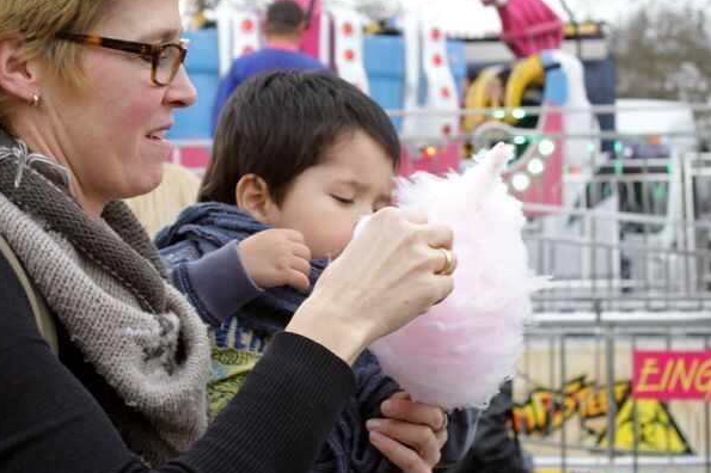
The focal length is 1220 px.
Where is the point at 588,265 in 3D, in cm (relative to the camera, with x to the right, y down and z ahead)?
(174, 22, 907)

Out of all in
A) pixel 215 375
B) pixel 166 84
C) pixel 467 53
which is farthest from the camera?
pixel 467 53

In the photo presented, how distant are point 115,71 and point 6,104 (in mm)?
136

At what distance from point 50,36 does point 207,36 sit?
29.4 ft

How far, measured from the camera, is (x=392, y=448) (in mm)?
1737

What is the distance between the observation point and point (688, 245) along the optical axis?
8.93 metres

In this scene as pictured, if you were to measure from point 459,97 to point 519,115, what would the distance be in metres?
7.01

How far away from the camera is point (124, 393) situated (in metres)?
1.30

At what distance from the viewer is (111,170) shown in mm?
1451

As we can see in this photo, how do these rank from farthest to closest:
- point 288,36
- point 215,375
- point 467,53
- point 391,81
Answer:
1. point 467,53
2. point 391,81
3. point 288,36
4. point 215,375

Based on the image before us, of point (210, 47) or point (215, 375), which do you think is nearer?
point (215, 375)

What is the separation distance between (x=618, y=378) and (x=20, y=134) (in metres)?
5.69

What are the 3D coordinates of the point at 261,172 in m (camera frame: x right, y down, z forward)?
(-0.16, -0.11, 2.09)

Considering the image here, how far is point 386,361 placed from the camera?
5.46 ft

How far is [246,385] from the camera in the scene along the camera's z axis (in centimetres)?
126

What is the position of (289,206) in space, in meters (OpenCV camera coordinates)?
(-0.11, -0.05, 2.06)

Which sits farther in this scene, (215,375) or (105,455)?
(215,375)

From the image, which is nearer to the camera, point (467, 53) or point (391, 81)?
point (391, 81)

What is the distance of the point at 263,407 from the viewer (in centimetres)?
124

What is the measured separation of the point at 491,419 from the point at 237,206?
1.91 metres

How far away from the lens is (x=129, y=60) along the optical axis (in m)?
1.41

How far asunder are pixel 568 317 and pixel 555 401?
0.45m

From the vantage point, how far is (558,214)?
8055 mm
